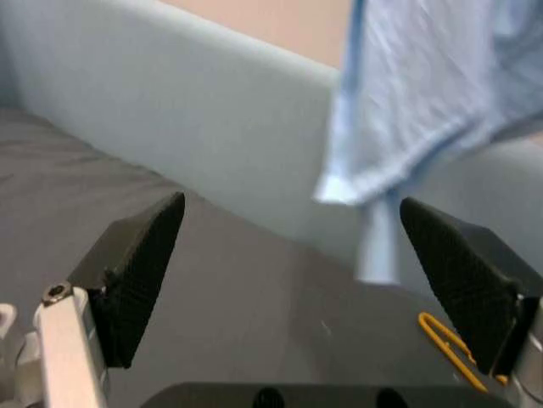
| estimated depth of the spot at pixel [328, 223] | 77.6 cm. |
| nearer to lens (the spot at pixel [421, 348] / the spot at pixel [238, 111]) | The spot at pixel [421, 348]. |
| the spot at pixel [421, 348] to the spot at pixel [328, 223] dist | 31.7 cm. |
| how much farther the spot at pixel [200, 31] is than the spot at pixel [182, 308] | 29.9 cm. |
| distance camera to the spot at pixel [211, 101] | 78.1 cm. |
